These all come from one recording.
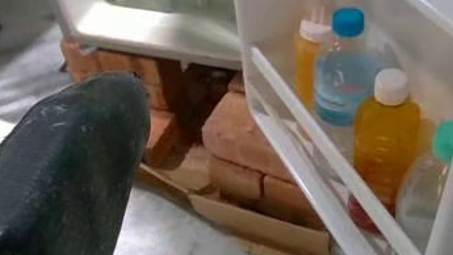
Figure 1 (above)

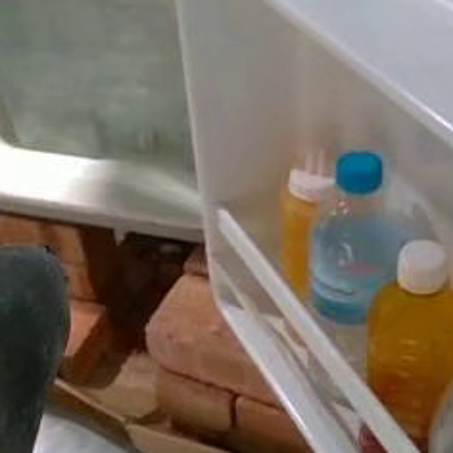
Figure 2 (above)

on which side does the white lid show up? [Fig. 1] Right.
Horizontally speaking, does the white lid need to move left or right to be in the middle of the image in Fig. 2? Left.
